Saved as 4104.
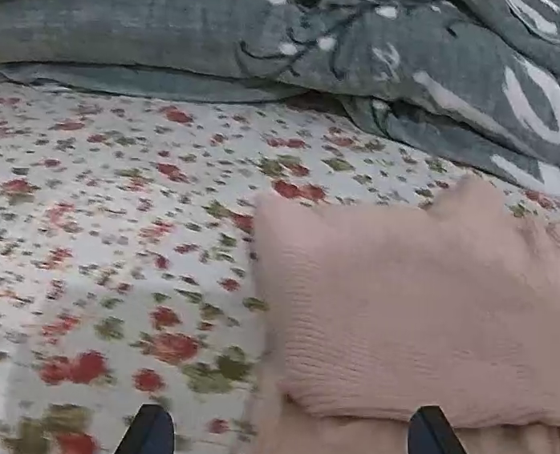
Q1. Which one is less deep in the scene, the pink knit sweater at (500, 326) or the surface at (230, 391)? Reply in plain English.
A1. It's the surface at (230, 391).

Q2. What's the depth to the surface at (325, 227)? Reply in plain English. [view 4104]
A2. It's about 29.8 cm away.

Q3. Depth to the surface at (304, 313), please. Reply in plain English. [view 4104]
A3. I'd estimate 22.4 cm.

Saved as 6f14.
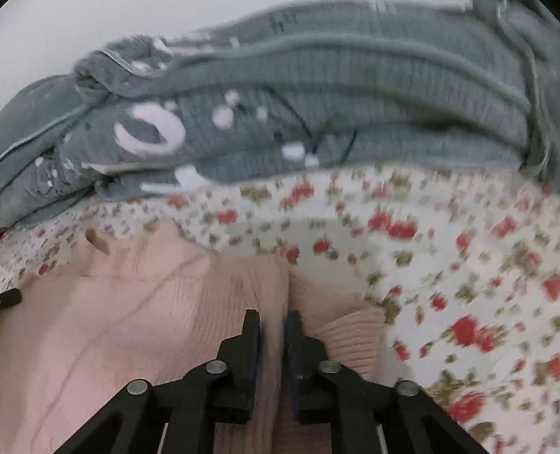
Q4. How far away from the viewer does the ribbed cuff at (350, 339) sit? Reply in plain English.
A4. That's 12.8 cm.

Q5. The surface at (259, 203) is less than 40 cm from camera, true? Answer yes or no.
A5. yes

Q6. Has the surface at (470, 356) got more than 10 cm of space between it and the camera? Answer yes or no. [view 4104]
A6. yes

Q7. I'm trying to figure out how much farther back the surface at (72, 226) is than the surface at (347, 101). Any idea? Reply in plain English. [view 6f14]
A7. 9.5 cm.

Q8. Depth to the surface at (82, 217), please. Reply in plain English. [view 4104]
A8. About 29.9 cm.

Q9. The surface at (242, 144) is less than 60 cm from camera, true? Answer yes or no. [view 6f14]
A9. yes

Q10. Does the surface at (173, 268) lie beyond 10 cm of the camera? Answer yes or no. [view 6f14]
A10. yes

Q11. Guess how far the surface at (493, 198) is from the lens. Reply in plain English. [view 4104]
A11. 34.8 cm.

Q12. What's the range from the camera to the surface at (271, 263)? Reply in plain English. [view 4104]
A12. Estimated at 25.7 cm.

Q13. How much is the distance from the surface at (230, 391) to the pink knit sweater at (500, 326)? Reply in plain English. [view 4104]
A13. Approximately 15.3 cm.

